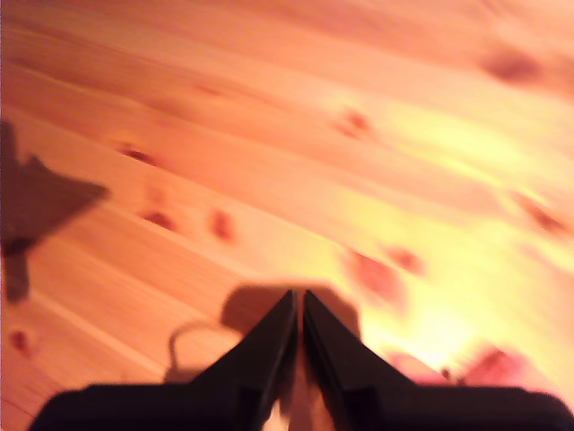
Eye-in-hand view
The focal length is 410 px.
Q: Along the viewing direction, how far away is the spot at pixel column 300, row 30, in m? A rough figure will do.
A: Maybe 0.41 meters.
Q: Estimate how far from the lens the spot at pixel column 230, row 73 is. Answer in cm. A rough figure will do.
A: Its depth is about 40 centimeters.
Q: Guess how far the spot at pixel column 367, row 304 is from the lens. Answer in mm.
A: That's 302 millimeters.
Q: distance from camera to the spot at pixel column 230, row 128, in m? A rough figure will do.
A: Maybe 0.38 meters.
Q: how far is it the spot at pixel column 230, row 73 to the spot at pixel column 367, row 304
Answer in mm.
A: It comes to 255 millimeters.
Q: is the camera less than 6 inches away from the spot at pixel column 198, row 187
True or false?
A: false
